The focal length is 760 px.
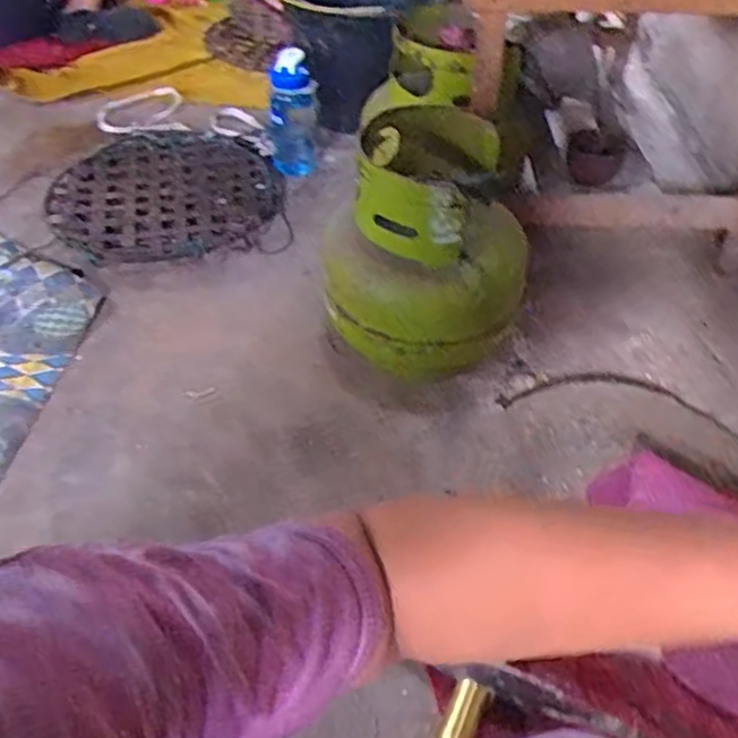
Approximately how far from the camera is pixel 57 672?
0.23 m

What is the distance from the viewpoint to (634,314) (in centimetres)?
120.6

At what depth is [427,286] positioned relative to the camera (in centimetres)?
91.1

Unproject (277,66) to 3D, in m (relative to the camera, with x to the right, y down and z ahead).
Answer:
(-0.165, -0.548, 1.382)

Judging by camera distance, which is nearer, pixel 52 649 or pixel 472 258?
pixel 52 649

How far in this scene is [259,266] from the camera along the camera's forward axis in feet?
4.16

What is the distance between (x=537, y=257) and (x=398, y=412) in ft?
1.30

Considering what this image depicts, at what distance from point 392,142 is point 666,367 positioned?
0.50m

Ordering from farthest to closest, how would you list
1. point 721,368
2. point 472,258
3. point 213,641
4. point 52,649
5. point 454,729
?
point 721,368, point 472,258, point 454,729, point 213,641, point 52,649

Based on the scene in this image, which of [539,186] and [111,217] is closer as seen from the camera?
[539,186]

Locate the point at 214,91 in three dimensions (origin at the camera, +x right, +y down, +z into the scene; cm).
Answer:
(-37.5, -67.4, 185.2)

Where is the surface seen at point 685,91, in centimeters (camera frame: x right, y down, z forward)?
(60.4, -53.0, 145.8)

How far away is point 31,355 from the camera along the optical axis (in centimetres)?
108.2

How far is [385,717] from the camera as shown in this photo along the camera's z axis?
2.333ft

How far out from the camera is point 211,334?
1082 mm

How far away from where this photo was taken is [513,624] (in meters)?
0.35

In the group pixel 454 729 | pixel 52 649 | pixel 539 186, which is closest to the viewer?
pixel 52 649

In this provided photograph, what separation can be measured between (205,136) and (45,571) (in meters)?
1.46

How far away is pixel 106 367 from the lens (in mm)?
1064

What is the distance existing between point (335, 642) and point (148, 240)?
3.497ft

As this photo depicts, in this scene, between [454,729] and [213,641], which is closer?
[213,641]

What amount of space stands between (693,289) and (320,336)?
55.3 centimetres

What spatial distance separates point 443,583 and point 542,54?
1127mm
